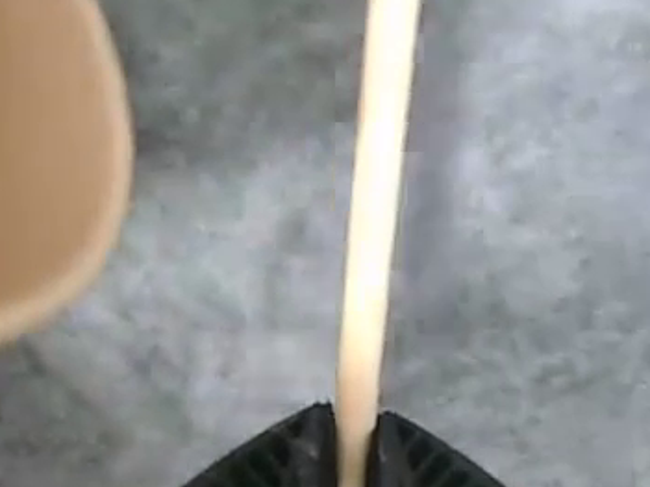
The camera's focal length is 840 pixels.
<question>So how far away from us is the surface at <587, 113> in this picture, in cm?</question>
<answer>I'd say 11.7 cm.</answer>
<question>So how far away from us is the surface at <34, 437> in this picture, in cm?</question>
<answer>I'd say 13.8 cm.</answer>
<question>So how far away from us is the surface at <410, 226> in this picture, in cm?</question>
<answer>I'd say 12.3 cm.</answer>
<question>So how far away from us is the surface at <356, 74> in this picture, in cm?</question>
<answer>I'd say 11.6 cm.</answer>
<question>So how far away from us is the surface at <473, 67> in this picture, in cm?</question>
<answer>I'd say 11.5 cm.</answer>
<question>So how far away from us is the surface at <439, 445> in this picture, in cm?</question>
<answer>I'd say 11.6 cm.</answer>
